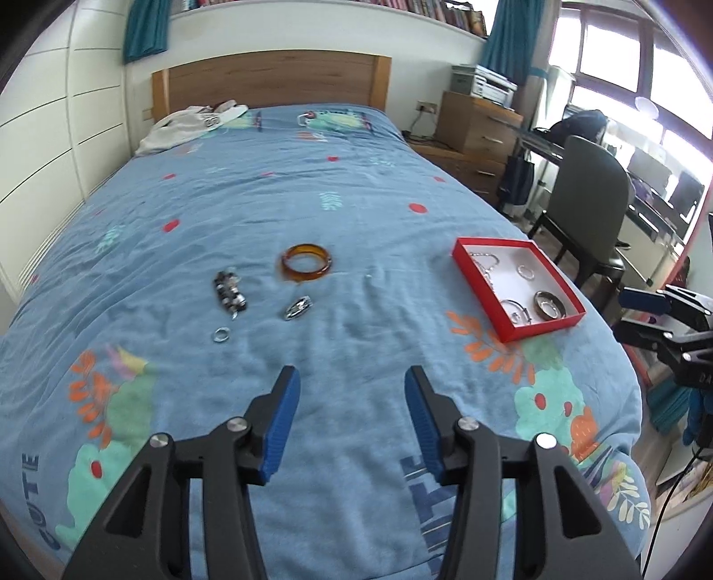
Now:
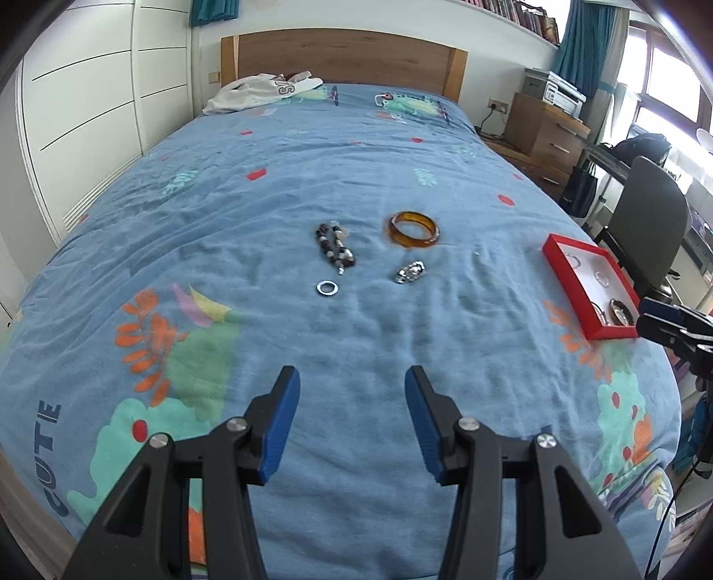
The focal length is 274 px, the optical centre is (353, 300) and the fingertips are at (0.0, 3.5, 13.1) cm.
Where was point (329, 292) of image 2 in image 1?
[223, 338]
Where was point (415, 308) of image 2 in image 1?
[298, 343]
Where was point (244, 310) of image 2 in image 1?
[157, 363]
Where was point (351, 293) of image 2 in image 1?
[242, 336]
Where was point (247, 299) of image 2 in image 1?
[160, 352]
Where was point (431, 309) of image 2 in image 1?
[313, 343]
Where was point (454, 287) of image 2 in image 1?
[339, 316]
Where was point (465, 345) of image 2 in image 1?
[348, 374]
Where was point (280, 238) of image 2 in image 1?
[185, 291]
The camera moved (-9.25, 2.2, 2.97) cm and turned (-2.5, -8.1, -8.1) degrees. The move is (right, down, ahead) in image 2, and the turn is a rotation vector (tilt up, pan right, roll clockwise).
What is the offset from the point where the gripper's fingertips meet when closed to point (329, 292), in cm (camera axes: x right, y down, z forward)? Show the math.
In image 1: (223, 338)
Lens distortion: too large to triangulate
Depth: about 30.1 cm
Right of the camera = (x - centre x) * depth / focal length = (329 - 353) * 30.1 / 274 = -2.6 cm
Down from the camera = (y - centre y) * depth / focal length = (292 - 300) * 30.1 / 274 = -0.9 cm
From the fingertips = (right, down, depth) - fingertips = (-2.6, -0.9, 30.1) - (0.0, 3.5, 13.1) = (-2.6, -4.4, 17.0) cm
If I closed now, would that point be between the fingertips? no
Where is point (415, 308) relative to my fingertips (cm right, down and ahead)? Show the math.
In image 1: (298, 343)
Lens distortion: small
Corrected for the turn = (298, 343) rotated by (2.5, 8.1, 8.1) degrees = (333, 325)
Parallax in x = 333 - 415 = -82 px
Pixels from centre = 333 - 353 = -20 px
Depth = (focal length * move right - pixels from centre * move ahead) / parallax = (274 * (-9.25) - (-20) * 2.97) / (-82) = (-2534.5 - (-59.4)) / (-82) = -2475.1 / (-82) = 30.2 cm
Right of the camera: about 7.0 cm
Down from the camera: about 0.9 cm
From the fingertips = (right, down, depth) - fingertips = (7.0, 0.9, 30.2) - (0.0, 3.5, 13.1) = (7.0, -2.6, 17.1) cm
If I closed now, would that point be between the fingertips? no
